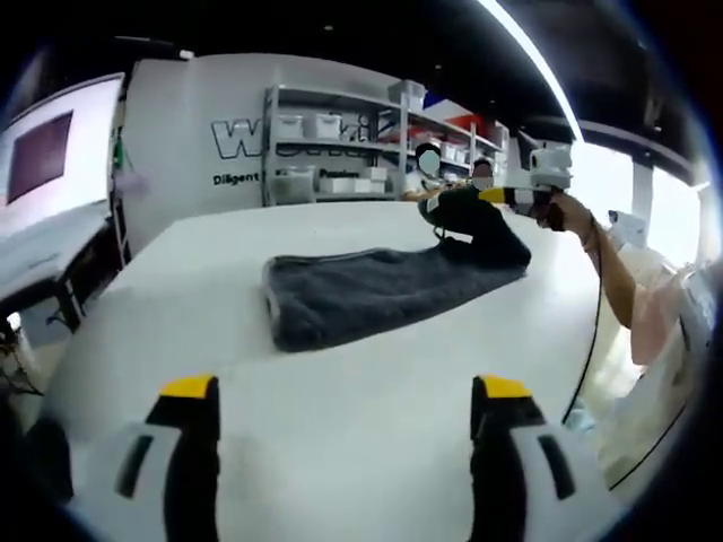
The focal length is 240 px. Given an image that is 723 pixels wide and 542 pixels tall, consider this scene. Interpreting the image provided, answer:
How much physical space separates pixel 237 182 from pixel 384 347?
268.5 cm

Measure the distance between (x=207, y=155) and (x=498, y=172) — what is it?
524.6 centimetres

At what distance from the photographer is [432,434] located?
0.412ft

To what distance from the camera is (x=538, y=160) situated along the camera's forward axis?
281 mm

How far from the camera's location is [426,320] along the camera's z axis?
0.255 m

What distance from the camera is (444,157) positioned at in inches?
117.46

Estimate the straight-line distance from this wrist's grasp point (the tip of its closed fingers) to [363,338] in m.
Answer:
0.102

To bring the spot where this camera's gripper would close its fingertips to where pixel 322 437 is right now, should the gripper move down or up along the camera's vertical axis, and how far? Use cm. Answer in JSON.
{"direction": "down", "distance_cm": 5.6}

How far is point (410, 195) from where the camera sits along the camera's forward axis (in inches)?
65.54

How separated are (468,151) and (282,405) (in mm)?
4280

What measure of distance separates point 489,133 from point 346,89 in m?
3.388

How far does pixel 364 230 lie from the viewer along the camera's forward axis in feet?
2.073

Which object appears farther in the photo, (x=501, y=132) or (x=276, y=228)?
(x=501, y=132)

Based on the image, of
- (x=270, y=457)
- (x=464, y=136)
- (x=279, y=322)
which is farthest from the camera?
(x=464, y=136)

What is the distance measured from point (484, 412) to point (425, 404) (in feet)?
0.304

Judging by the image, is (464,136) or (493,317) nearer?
(493,317)

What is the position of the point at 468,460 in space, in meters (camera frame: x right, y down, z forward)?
(0.072, 0.120, 0.102)

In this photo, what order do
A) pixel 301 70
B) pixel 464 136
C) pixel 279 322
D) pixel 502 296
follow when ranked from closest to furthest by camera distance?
pixel 279 322
pixel 502 296
pixel 301 70
pixel 464 136

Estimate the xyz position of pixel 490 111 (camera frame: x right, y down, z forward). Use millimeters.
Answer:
(2852, -3375, 3529)

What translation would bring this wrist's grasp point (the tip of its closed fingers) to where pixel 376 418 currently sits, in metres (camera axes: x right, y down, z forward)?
(0.017, 0.051, 0.016)

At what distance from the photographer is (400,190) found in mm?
1766

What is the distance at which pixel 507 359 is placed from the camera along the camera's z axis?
7.33 inches

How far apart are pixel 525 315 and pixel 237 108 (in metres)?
2.942

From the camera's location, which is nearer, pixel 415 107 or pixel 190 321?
pixel 190 321

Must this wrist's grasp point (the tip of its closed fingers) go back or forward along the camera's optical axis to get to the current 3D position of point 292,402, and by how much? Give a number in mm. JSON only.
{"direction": "forward", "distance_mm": 25}

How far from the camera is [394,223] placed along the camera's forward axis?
2.504 feet

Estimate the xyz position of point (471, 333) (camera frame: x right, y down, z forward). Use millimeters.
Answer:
(126, 68, 230)
